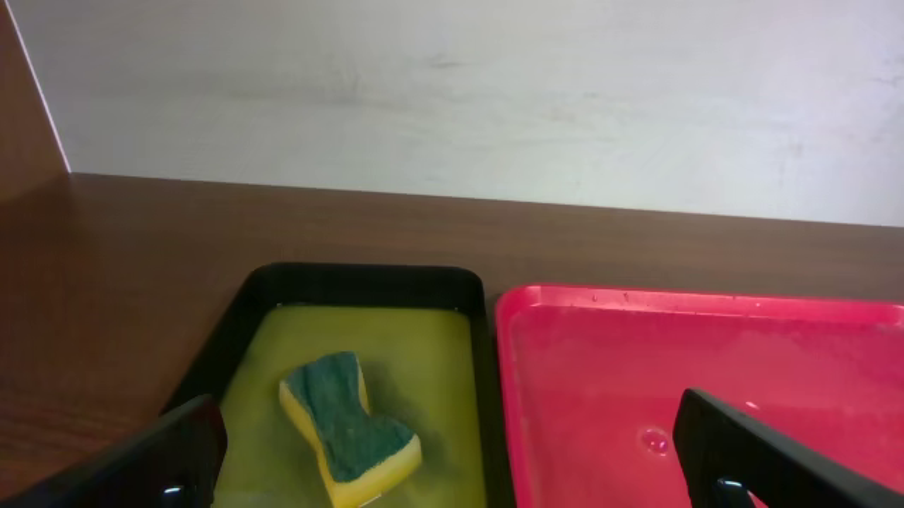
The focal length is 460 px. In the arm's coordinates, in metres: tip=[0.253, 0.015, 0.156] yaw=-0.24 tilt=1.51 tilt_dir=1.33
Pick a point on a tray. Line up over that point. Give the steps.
Tray: at (608, 347)
Where the gripper would land: below the image
Offset right in the image: about 0.134 m
Offset up in the image: about 0.218 m
Image right, in the arm's axes = (cos(yaw), sin(yaw)) = (cos(-0.24), sin(-0.24)) = (0.971, -0.238)
Image up, in the arm's axes = (-sin(yaw), cos(yaw)) = (0.238, 0.971)
Move = offset right * image right + offset up * image up = 0.134 * (0.971, -0.238) + 0.218 * (0.238, 0.971) = (0.182, 0.180) m
New position = tip + move = (0.253, 0.015) + (0.182, 0.180) = (0.435, 0.195) m
Length of the move = sqrt(0.182^2 + 0.180^2) = 0.256 m
Already lined up (within 0.02 m)? 0.256 >= 0.02, so no
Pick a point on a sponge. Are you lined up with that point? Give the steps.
Sponge: at (365, 446)
Where the gripper would land: below the image
Offset right in the image: about -0.039 m
Offset up in the image: about 0.093 m
Image right, in the arm's axes = (cos(yaw), sin(yaw)) = (cos(-0.24), sin(-0.24)) = (0.971, -0.238)
Image up, in the arm's axes = (-sin(yaw), cos(yaw)) = (0.238, 0.971)
Move = offset right * image right + offset up * image up = -0.039 * (0.971, -0.238) + 0.093 * (0.238, 0.971) = (-0.016, 0.100) m
New position = tip + move = (0.253, 0.015) + (-0.016, 0.100) = (0.237, 0.115) m
Length of the move = sqrt((-0.016)^2 + 0.100^2) = 0.101 m
Lined up (within 0.02 m)? 0.101 >= 0.02, so no
